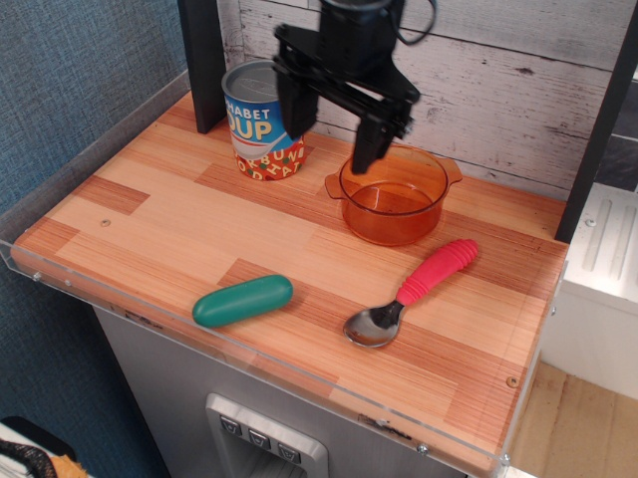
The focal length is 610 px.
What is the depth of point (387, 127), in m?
0.354
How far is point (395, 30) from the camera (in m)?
0.353
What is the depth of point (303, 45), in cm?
36.1
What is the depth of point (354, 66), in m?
0.338
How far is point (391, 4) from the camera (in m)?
0.333
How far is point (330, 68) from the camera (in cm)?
34.8
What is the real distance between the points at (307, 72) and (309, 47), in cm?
1.8
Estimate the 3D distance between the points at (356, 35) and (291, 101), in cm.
7.2
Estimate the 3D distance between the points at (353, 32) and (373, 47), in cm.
2.3
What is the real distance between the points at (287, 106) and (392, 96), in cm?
7.9
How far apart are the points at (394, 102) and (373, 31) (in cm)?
4.1
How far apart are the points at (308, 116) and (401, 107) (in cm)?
8.4
